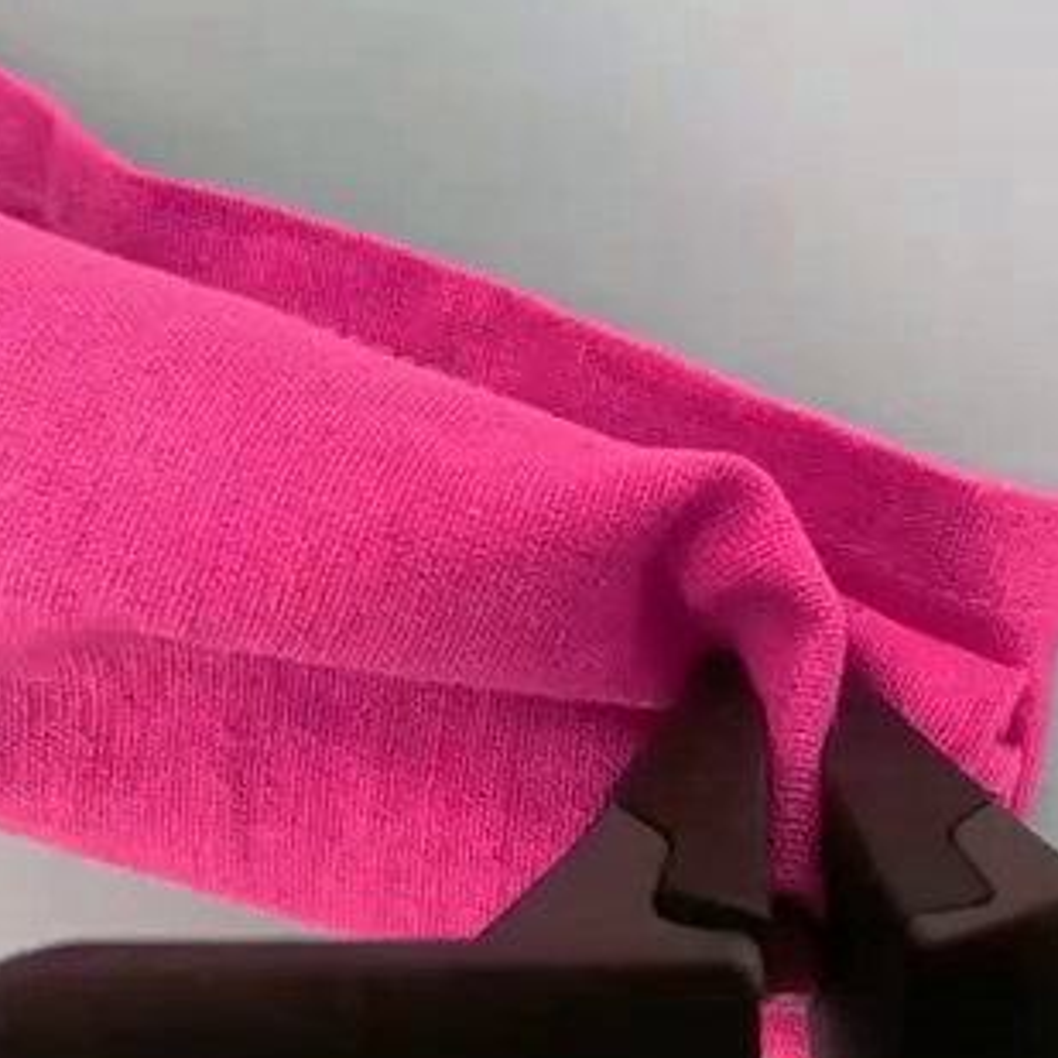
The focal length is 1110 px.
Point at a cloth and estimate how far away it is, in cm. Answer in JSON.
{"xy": [162, 515], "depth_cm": 11.3}
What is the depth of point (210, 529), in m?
0.112
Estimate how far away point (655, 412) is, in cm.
14.5
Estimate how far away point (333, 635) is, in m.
0.113
